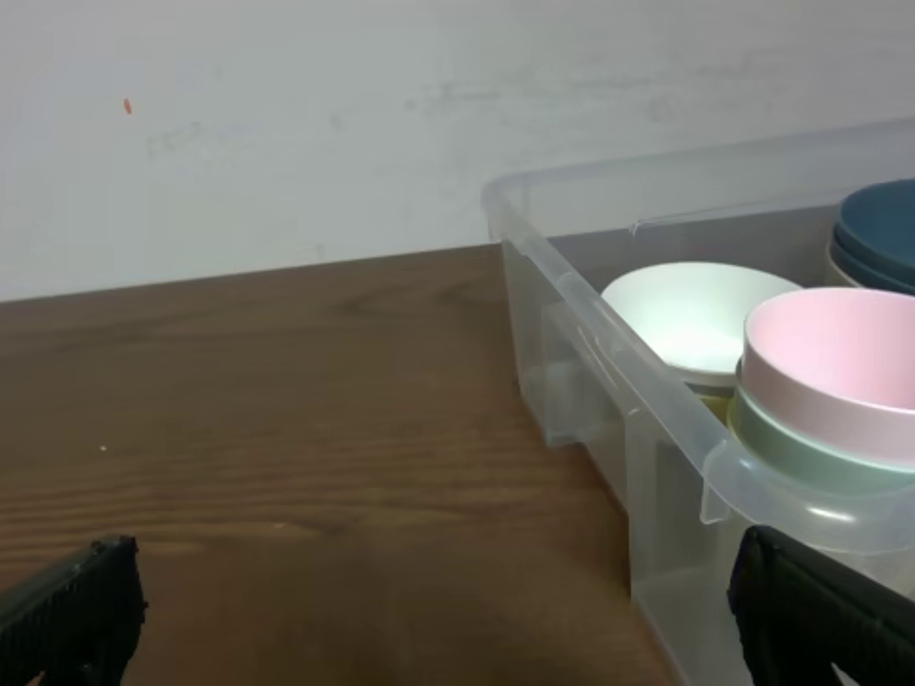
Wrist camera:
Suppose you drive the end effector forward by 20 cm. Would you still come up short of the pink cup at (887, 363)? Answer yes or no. no
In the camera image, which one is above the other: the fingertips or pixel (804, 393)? pixel (804, 393)
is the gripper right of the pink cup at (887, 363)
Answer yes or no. no
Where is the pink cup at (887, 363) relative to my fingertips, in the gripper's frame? 15.6 cm to the right, then 2.4 cm down, then 11.2 cm forward
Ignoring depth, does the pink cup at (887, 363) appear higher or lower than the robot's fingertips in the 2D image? higher
